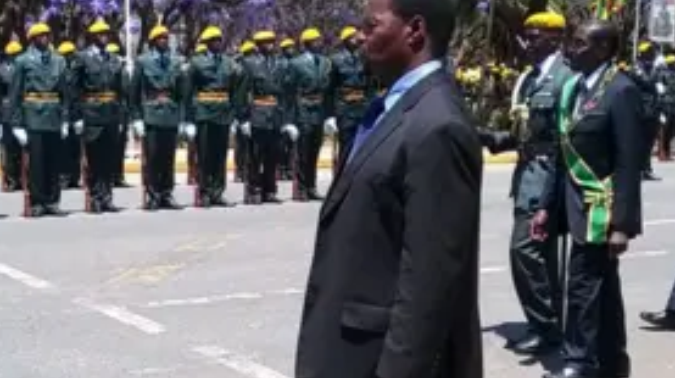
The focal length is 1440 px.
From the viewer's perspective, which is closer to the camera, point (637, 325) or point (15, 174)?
point (637, 325)

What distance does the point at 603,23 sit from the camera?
737 centimetres

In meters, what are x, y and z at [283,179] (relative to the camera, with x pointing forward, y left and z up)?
(19.23, 0.72, 0.13)

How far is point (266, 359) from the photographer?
792cm

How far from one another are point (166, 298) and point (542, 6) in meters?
20.2

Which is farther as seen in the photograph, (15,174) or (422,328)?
(15,174)

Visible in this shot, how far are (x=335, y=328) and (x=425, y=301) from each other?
11.5 inches

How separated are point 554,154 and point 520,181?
0.33 m

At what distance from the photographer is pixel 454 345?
3.81 metres

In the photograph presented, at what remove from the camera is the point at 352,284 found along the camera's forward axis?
12.3 feet

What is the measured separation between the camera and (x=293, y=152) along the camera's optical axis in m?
17.0

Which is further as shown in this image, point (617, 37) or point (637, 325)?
point (637, 325)

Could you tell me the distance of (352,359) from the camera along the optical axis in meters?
3.73

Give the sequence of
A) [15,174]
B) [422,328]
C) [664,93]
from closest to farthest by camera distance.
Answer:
[422,328]
[15,174]
[664,93]

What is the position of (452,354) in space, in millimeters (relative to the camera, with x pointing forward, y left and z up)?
(3808, -305, -441)

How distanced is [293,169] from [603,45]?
9.86 metres

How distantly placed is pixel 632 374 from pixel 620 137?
4.71ft

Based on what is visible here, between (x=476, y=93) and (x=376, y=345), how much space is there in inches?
957

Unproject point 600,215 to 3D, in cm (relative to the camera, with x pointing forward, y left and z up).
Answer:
(724, -133, -14)

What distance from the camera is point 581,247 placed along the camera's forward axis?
731 centimetres

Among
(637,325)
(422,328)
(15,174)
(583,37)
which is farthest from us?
(15,174)

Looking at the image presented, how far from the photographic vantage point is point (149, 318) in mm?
9023

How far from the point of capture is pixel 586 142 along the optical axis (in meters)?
7.32
